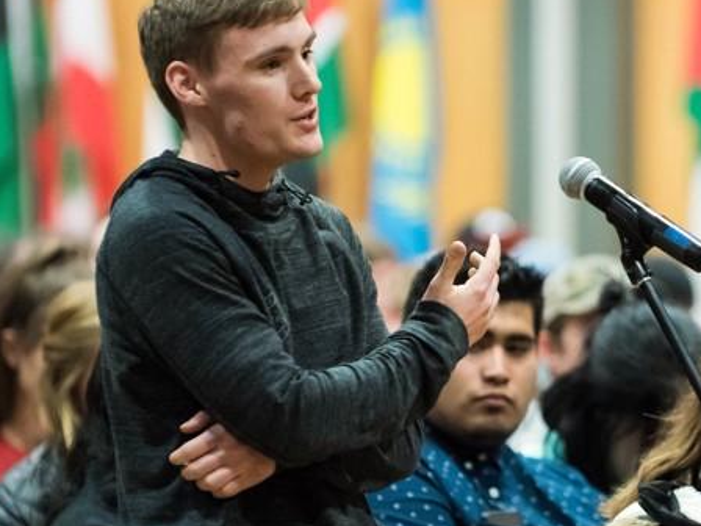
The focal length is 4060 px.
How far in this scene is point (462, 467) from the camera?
6.89m

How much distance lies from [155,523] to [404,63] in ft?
36.2

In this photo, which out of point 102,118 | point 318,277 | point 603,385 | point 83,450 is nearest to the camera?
point 318,277

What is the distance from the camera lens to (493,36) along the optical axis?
16443mm

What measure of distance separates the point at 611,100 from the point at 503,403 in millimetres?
9131

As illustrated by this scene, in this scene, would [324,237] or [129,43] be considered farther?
[129,43]

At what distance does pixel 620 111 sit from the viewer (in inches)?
630

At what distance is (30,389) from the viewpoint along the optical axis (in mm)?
7716

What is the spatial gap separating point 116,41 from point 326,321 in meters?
11.7

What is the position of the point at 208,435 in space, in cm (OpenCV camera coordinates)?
(-17, 21, 490)

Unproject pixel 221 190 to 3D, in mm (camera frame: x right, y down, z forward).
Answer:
(-159, -90, 5037)

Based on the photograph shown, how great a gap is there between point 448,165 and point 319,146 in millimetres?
11349

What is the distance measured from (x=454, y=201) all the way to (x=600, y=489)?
880cm

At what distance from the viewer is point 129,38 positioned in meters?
16.8

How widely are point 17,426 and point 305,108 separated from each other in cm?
271

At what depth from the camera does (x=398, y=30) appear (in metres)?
15.9

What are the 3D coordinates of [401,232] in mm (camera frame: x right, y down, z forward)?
(195, -117, 15643)

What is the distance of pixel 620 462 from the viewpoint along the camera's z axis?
7846 millimetres

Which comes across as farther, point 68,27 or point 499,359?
point 68,27

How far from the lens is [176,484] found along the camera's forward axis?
498 centimetres

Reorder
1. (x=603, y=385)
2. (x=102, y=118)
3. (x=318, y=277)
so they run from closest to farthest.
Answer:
1. (x=318, y=277)
2. (x=603, y=385)
3. (x=102, y=118)

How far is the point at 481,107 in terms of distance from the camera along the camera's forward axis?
16.5 metres

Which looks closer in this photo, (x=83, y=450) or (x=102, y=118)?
(x=83, y=450)
